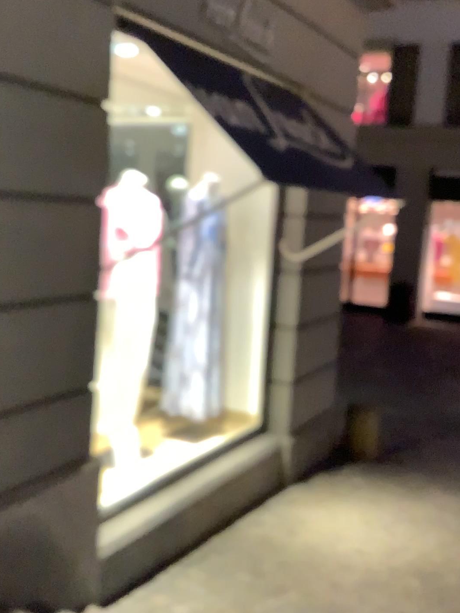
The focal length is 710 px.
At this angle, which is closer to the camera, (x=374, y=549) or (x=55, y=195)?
(x=55, y=195)

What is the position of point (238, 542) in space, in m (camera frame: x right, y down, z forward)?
(0.05, 1.37, 4.18)

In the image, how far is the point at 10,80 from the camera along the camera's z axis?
245cm

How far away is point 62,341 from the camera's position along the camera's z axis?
2902 mm

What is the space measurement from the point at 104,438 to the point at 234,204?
6.21ft

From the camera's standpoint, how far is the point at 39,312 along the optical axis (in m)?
2.76

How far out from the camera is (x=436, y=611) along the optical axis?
3.61 m

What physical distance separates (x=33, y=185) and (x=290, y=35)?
2545 mm

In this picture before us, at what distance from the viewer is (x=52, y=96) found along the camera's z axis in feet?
8.71

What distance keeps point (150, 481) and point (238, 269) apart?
1.62m

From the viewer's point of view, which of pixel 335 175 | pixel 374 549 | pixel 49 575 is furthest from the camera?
pixel 374 549

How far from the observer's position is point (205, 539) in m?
4.21

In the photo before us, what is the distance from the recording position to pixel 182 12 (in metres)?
3.34

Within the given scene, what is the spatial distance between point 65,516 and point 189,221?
2.22 metres

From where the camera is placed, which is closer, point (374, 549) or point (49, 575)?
point (49, 575)

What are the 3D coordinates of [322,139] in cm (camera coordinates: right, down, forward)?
(58, -104, 436)

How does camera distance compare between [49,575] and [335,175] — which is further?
[335,175]

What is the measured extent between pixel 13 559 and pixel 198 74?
89.8 inches

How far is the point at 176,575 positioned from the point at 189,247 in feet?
6.58

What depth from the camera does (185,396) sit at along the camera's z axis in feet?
15.8

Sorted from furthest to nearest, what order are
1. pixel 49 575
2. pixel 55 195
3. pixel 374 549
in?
pixel 374 549 → pixel 49 575 → pixel 55 195

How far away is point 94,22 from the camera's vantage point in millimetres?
2812

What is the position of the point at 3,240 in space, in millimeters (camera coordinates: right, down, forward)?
(-814, -238, 2532)
